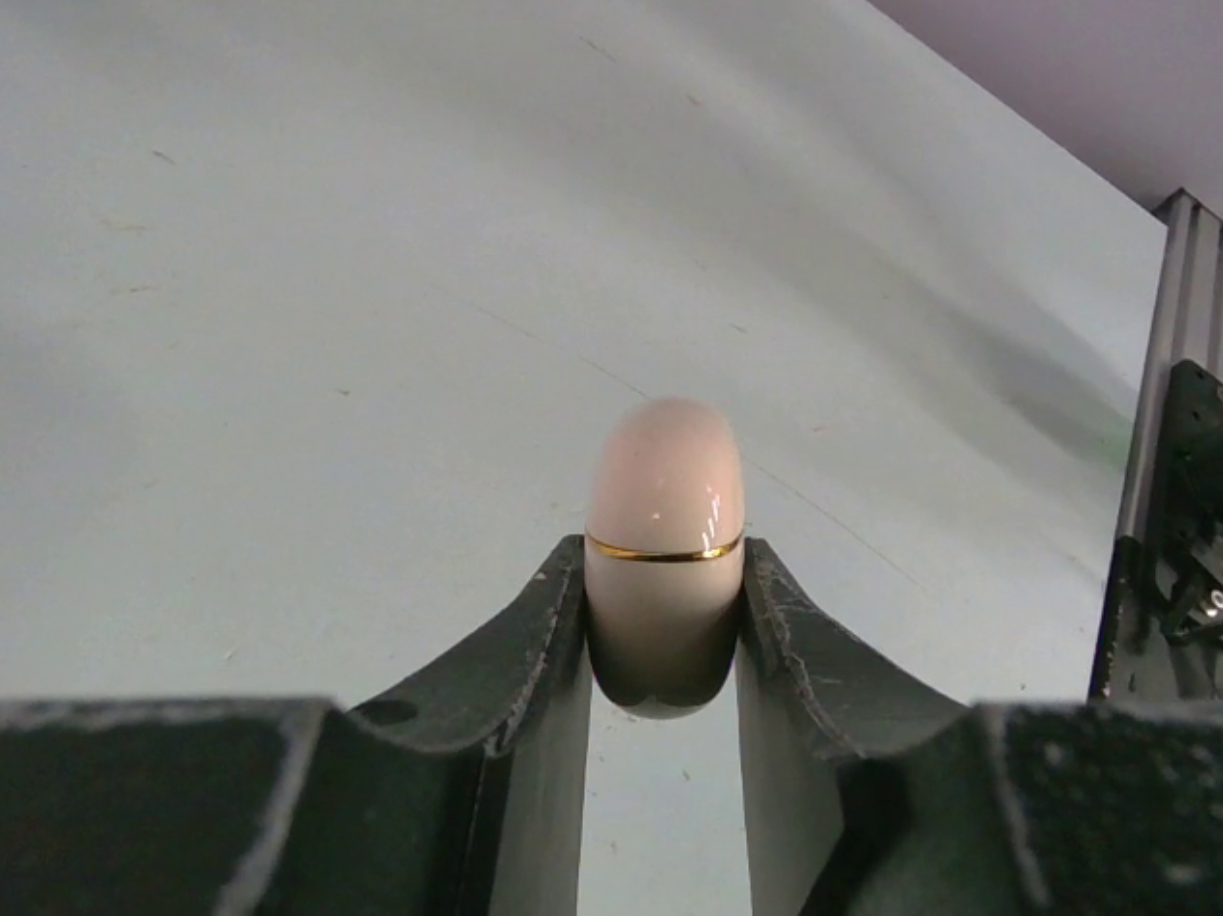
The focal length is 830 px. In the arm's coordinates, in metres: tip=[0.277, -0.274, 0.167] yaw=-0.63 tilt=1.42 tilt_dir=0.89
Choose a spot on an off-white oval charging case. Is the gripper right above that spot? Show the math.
Off-white oval charging case: at (666, 483)
Going straight down, the gripper lands at: (672, 560)
Offset right in the picture ≈ -0.015 m
Offset up in the picture ≈ -0.006 m, ignoring height (the point only appears above the landing spot because of the viewpoint)
Picture right, in the arm's axes = (cos(yaw), sin(yaw)) = (cos(-0.63), sin(-0.63)) = (0.808, -0.589)
Picture up, in the arm's axes = (-sin(yaw), cos(yaw)) = (0.589, 0.808)
Move = offset right × picture right + offset up × picture up = -0.015 × (0.808, -0.589) + (-0.006) × (0.589, 0.808) = (-0.016, 0.004) m
Goal = tip + move = (0.277, -0.274) + (-0.016, 0.004) = (0.261, -0.270) m
Length of the move = √((-0.016)² + 0.004²) = 0.016 m
Lined up (within 0.02 m)? 0.016 < 0.02, so yes
